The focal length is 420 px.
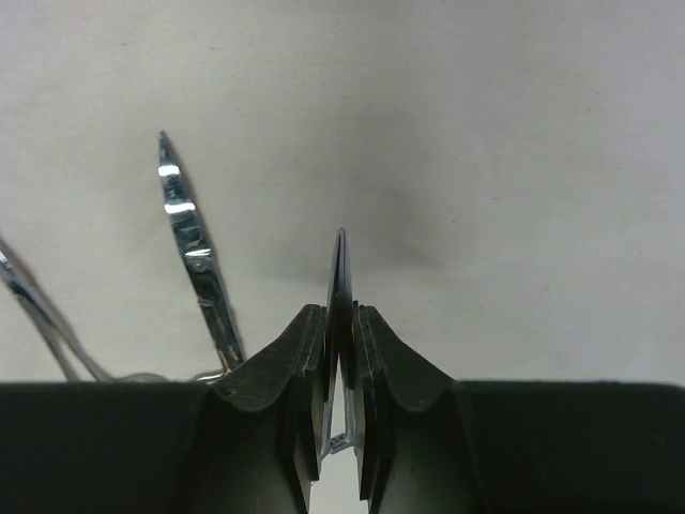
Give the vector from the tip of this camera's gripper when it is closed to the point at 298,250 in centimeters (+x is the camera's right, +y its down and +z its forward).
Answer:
(-1.3, -2.1, 0.8)

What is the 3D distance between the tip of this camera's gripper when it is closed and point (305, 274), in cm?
2.2

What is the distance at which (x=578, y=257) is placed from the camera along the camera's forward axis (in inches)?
7.05

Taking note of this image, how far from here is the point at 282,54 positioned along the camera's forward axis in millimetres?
120

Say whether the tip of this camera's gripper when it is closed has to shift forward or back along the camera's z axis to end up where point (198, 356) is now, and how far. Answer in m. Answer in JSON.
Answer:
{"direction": "forward", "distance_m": 0.031}

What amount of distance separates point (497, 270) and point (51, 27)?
170 mm

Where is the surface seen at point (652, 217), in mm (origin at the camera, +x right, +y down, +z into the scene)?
(129, -16, 173)

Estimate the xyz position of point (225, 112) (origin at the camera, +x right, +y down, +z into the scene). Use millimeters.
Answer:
(-35, -43, 127)

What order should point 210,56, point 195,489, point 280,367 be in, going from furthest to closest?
point 210,56 → point 280,367 → point 195,489

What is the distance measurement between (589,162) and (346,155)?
9.1cm

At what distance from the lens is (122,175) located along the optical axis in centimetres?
13.3

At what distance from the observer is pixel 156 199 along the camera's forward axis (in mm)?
139

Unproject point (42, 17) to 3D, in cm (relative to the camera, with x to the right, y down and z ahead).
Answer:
(-7.7, -6.1, 10.7)

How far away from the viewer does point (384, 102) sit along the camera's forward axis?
0.432 feet

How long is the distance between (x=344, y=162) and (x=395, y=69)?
0.033m

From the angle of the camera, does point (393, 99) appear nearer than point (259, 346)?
Yes

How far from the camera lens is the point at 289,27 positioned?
0.116 metres

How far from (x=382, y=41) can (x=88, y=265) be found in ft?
0.407

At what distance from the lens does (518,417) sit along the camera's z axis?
0.101 feet

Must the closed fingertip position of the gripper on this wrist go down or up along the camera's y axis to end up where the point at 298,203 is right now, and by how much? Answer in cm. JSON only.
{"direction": "up", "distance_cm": 3.7}

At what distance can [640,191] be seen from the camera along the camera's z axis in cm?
16.4

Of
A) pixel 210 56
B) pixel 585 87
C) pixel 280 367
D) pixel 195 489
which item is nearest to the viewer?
pixel 195 489

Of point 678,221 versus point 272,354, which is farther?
point 678,221

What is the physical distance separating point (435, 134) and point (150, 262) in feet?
0.359

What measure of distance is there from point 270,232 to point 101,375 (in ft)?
0.332

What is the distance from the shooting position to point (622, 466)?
0.028m
